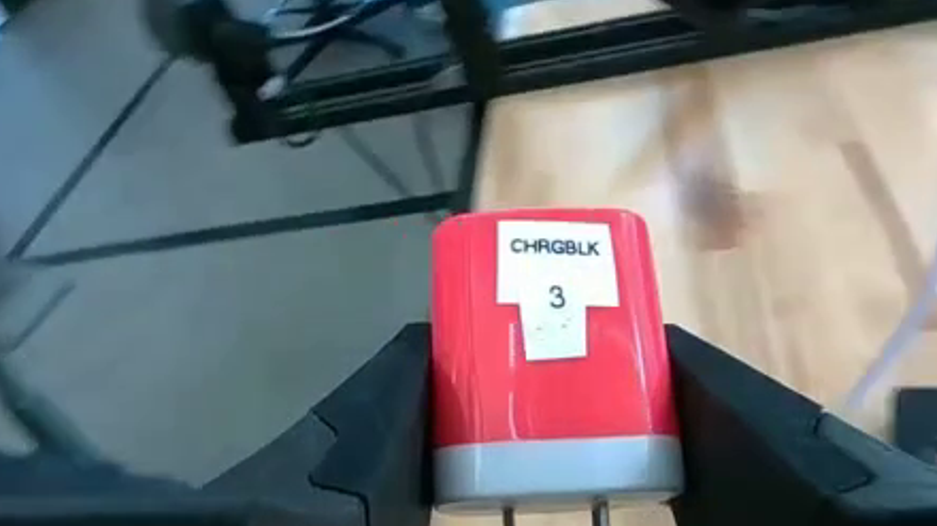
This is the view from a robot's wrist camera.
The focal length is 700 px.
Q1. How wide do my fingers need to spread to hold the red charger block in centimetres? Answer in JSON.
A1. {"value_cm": 3.1}

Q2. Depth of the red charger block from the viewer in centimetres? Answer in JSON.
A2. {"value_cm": 8.7}

